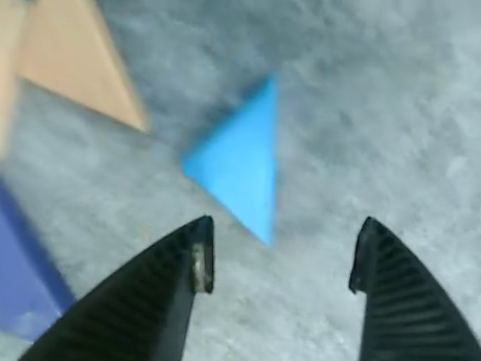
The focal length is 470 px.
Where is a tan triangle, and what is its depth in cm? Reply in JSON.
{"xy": [77, 50], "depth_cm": 11.2}
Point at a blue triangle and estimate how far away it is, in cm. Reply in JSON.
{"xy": [238, 160], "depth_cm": 12.2}
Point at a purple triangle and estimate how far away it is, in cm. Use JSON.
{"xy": [0, 269], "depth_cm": 13.9}
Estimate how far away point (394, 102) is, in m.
0.125
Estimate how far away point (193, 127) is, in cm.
12.9
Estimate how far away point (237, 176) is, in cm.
12.3
